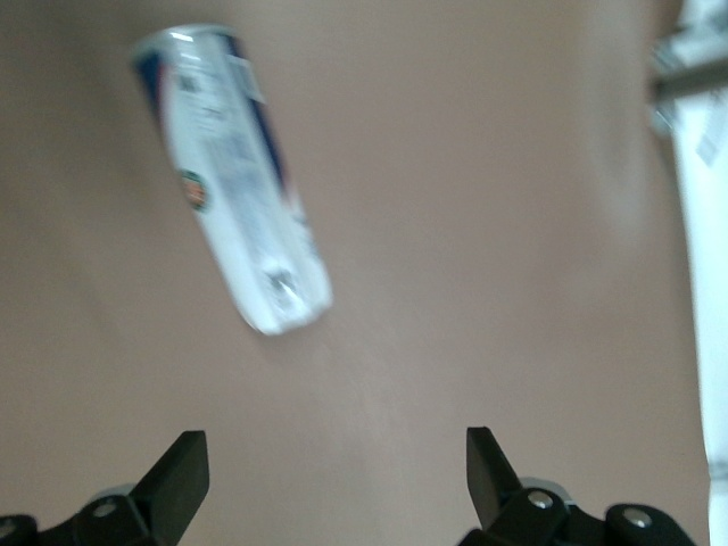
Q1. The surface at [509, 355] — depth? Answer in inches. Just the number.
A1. 17.6

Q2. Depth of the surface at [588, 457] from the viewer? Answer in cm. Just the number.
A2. 49.6

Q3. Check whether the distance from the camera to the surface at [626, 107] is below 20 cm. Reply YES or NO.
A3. NO.

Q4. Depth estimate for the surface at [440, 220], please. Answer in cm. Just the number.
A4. 40.3

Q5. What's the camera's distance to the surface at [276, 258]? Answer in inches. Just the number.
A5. 13.1

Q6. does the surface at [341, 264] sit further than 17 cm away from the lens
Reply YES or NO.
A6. YES.

